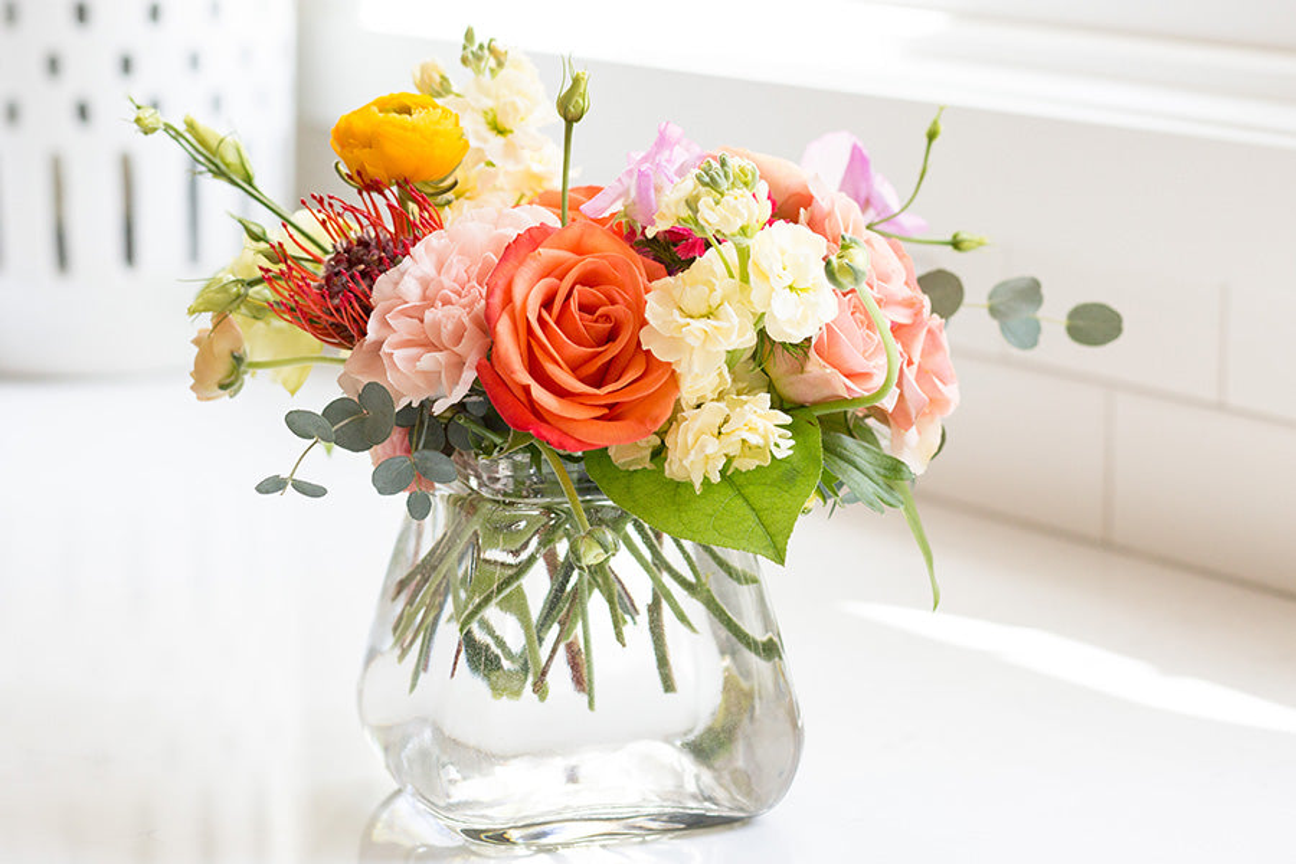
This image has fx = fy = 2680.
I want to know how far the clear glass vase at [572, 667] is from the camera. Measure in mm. The camera sees the clear glass vase at [572, 667] at a depth of 897 mm.
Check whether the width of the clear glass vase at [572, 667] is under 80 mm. no
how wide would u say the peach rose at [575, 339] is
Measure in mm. To grasp the peach rose at [575, 339], the gripper must open about 70 mm.
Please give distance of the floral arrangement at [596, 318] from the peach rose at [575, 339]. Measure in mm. The peach rose at [575, 339] lies at a distance from the floral arrangement at [596, 318] of about 10 mm.
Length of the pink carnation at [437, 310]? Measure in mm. Taking its longest dimension, the pink carnation at [437, 310] measures about 75 mm.
